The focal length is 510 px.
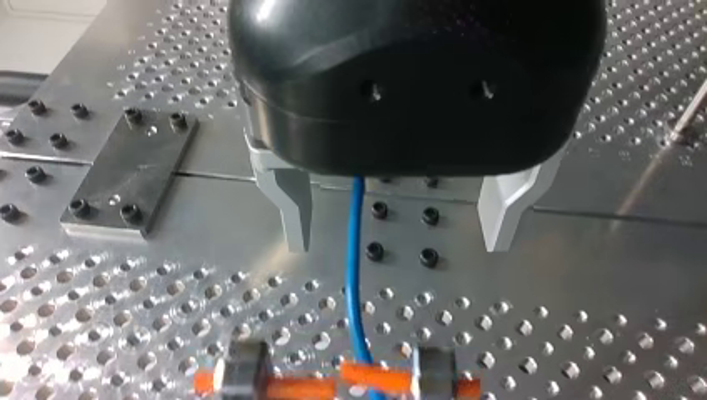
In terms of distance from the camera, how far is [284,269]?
10.85 inches

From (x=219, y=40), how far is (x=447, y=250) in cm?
25.9

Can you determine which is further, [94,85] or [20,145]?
[94,85]

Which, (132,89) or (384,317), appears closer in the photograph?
(384,317)

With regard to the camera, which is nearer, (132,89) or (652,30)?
(132,89)

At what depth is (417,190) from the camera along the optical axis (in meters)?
0.313

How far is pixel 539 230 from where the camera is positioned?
29.6 cm

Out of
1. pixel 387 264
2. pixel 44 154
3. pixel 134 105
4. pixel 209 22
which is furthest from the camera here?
pixel 209 22

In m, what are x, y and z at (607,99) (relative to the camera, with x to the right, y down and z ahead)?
(0.182, -0.085, 0.372)

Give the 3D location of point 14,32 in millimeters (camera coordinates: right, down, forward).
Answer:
(-1092, -581, 1597)

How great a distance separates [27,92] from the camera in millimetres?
412

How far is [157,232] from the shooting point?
0.288m

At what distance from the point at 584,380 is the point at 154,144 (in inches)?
11.09

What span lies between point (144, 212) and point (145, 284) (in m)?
0.046

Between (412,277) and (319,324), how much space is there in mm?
57

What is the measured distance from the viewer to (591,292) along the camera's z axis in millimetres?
271

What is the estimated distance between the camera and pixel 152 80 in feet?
1.227

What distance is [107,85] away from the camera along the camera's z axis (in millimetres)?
369

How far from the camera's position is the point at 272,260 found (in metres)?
0.278

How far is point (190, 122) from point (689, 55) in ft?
1.288

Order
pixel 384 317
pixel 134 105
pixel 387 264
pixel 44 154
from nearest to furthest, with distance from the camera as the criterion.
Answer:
pixel 384 317, pixel 387 264, pixel 44 154, pixel 134 105

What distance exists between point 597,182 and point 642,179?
3.0cm

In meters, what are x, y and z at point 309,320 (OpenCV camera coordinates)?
(-0.025, 0.054, 0.258)
